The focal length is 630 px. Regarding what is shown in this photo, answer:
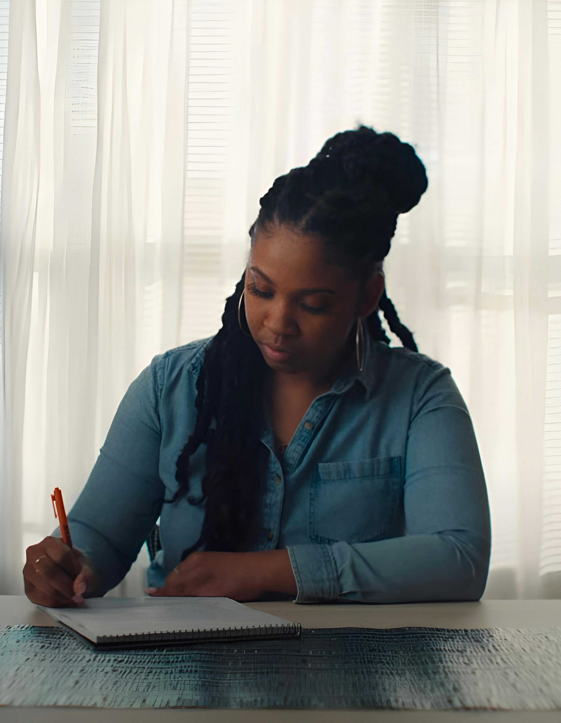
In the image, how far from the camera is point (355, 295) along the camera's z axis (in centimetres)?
113

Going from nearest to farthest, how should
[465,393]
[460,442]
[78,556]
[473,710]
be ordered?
[473,710], [78,556], [460,442], [465,393]

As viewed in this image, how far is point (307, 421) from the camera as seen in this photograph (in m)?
1.12

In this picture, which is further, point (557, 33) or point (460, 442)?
point (557, 33)

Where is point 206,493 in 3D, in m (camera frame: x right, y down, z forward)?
(-0.13, 0.23, 1.11)

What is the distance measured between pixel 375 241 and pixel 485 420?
0.59m

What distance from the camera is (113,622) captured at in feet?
2.06

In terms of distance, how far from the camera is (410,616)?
0.72 metres

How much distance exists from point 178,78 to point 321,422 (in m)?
0.92

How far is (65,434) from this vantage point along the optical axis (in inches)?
59.1

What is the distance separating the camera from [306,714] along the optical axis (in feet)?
1.49

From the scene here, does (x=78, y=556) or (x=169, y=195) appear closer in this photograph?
(x=78, y=556)

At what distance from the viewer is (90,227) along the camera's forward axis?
151 centimetres

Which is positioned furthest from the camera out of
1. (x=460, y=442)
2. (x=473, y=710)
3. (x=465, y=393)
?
(x=465, y=393)

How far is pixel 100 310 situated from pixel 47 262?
6.9 inches

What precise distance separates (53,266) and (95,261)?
106 millimetres

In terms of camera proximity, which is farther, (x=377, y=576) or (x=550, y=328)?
(x=550, y=328)

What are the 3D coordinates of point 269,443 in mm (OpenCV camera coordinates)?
(-20, 144, 1117)

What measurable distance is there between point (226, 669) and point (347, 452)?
0.61 meters

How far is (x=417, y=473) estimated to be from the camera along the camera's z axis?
40.7 inches

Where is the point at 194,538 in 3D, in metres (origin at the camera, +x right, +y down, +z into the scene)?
(-0.15, 0.31, 1.12)

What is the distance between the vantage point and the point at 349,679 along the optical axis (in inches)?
19.8

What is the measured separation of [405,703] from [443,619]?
0.86ft
